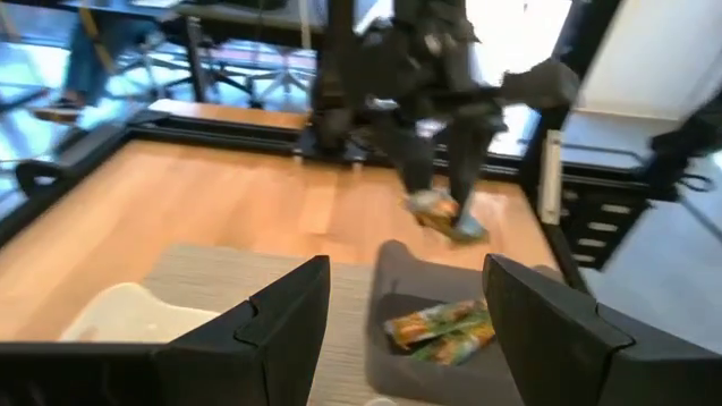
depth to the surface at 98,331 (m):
0.31
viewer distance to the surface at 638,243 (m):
1.89
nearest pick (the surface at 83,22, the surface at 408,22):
surface at 408,22
